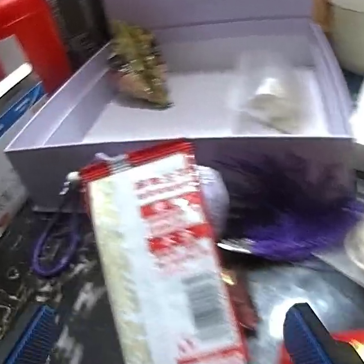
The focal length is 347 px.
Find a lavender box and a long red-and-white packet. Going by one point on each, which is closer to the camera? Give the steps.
Lavender box: pixel (270, 153), depth ≈ 16.9 cm
Long red-and-white packet: pixel (170, 293), depth ≈ 14.8 cm
Compare the depths: 14.8 < 16.9
Closer: long red-and-white packet
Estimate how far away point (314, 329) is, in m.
0.095
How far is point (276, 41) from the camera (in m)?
0.318
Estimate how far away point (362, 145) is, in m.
0.199
